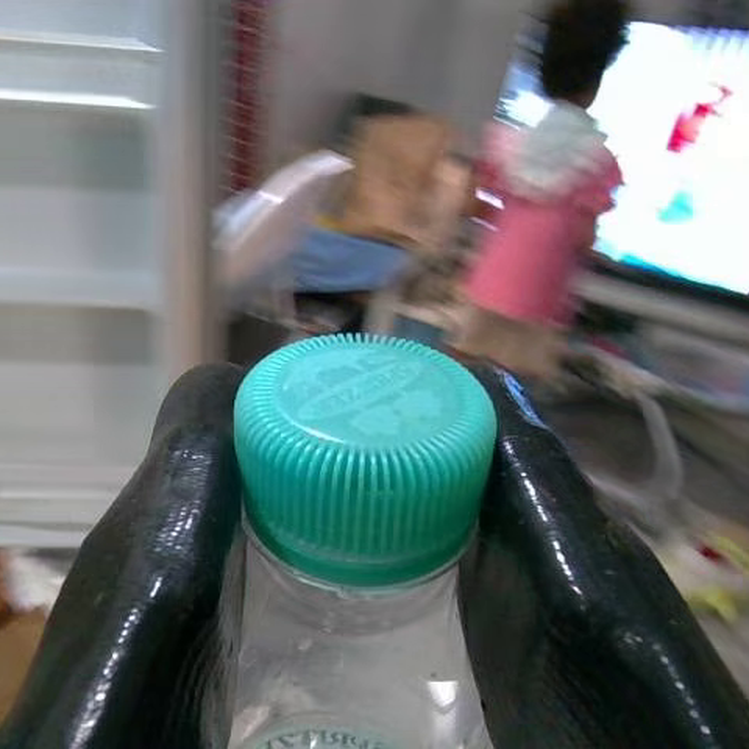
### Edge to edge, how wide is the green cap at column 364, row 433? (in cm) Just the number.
2.8

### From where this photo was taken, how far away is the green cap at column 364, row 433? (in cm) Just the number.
6.6

